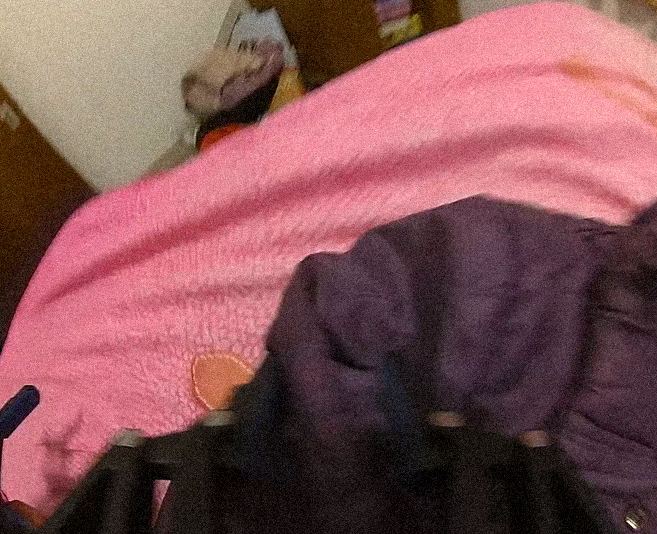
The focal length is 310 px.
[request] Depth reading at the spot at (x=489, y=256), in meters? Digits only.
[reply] 0.116
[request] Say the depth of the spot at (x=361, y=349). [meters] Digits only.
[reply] 0.115
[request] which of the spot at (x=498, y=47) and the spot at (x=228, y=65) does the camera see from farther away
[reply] spot at (x=228, y=65)
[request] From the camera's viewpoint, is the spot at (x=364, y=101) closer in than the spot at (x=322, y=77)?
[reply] yes
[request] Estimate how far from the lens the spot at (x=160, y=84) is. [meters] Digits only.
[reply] 1.127
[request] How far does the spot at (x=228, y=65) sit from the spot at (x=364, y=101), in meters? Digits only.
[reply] 1.271
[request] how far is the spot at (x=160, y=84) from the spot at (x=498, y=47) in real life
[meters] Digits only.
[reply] 1.483
